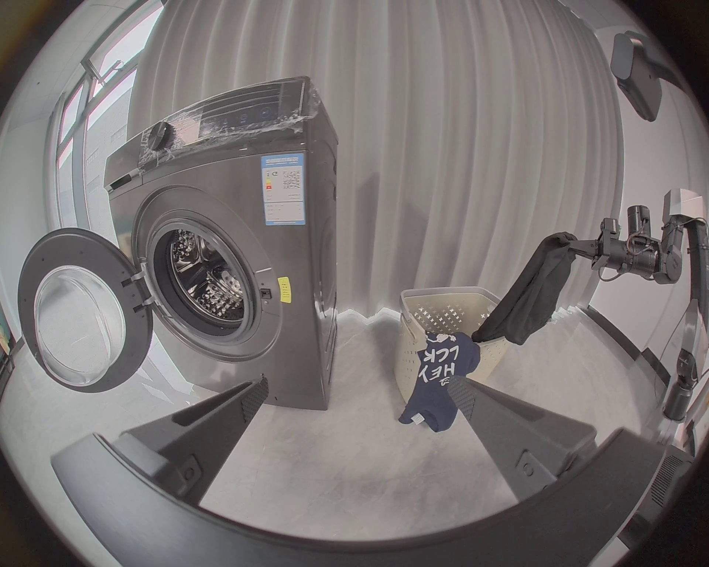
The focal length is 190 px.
Next, the distance between the grey washing machine at (244, 243) and the point at (324, 258). Report lengths in millimeters. Answer: Best guess: 174 millimeters.
Along the viewing direction, how far away is the grey washing machine at (244, 243) (millimeters)? Answer: The camera is 316 millimeters from the grey washing machine at (244, 243).
What's the camera's distance to the point at (200, 162) (millimeters)? Answer: Roughly 238 millimeters.
